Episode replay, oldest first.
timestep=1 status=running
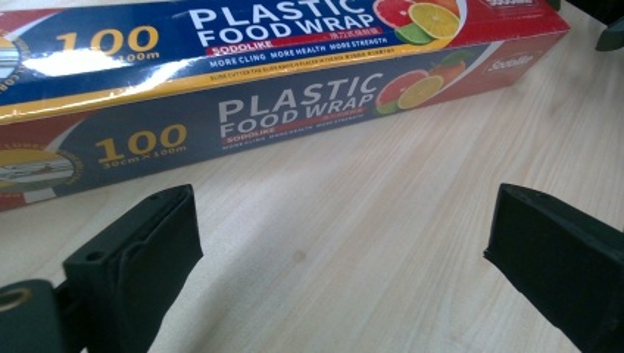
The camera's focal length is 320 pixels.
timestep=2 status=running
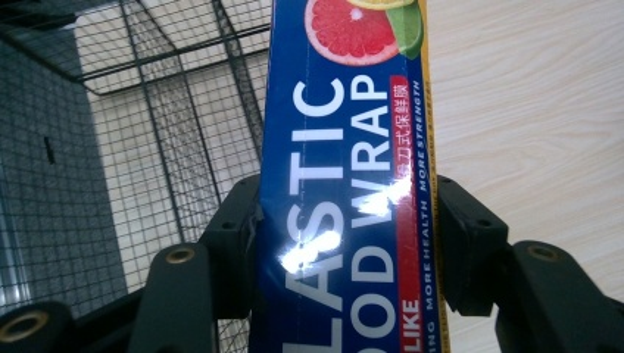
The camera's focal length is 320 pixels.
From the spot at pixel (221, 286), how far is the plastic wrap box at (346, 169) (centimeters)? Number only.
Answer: 4.3
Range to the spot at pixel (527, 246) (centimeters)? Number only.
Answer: 6.9
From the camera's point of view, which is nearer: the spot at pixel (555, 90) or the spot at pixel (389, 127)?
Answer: spot at pixel (389, 127)
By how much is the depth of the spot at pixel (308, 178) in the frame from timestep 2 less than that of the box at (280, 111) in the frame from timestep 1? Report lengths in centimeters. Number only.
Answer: 6.5
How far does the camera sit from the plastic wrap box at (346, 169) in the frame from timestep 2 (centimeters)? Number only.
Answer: 8.7
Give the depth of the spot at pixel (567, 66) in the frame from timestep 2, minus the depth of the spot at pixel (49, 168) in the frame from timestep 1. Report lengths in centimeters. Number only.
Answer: 29.3
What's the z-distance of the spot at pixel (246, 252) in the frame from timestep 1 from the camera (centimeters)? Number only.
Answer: 14.9
